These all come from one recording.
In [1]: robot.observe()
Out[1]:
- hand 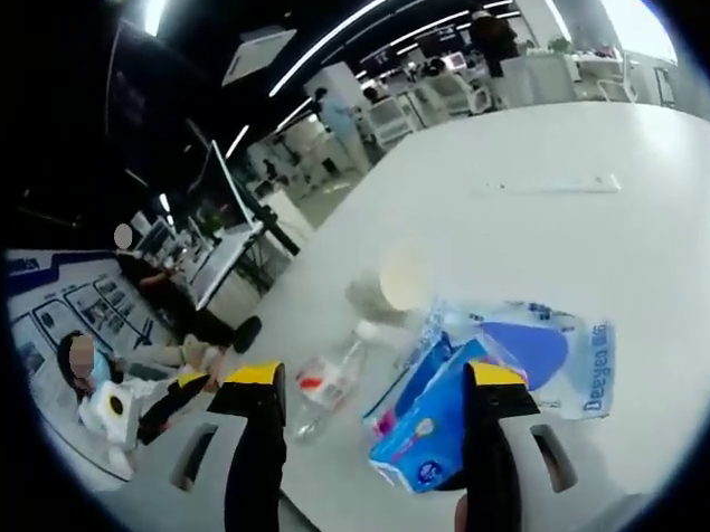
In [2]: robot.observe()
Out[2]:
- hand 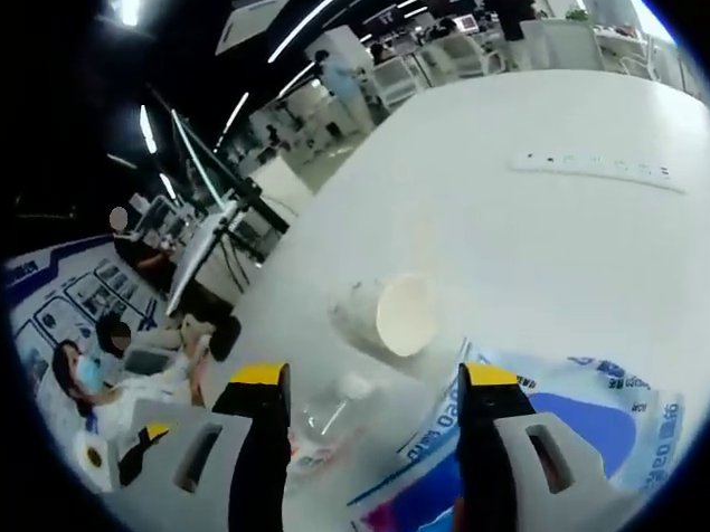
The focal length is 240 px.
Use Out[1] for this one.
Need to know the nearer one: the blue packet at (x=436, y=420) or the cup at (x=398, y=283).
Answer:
The blue packet
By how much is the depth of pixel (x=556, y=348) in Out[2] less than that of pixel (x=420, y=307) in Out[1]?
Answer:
183 mm
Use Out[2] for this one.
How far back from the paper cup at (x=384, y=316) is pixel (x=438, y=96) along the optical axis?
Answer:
429 mm
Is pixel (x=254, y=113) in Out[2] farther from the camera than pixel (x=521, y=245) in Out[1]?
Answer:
Yes
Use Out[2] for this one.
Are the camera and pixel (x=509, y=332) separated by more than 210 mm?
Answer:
No
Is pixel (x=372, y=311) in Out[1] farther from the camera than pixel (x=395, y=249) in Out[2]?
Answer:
Yes
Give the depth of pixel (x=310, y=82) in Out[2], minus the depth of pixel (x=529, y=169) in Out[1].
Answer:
3081 mm
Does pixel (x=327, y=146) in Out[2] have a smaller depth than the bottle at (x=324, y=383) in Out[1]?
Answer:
No
